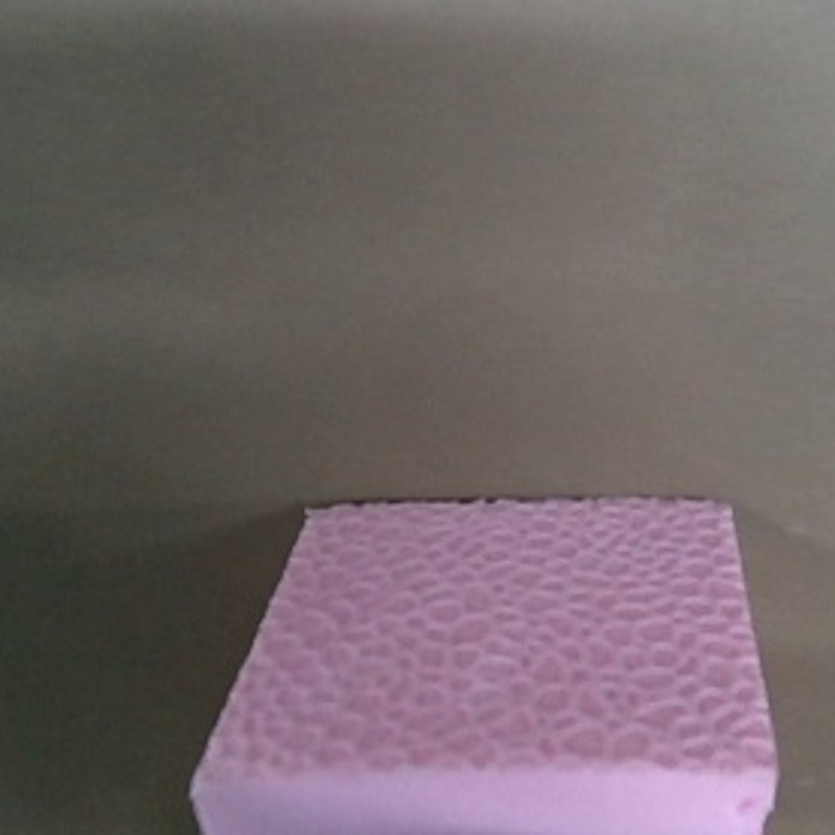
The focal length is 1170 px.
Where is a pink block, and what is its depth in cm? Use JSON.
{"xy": [483, 785], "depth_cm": 11.4}
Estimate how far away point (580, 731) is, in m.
0.12
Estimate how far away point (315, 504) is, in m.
0.17
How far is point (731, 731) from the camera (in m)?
0.12
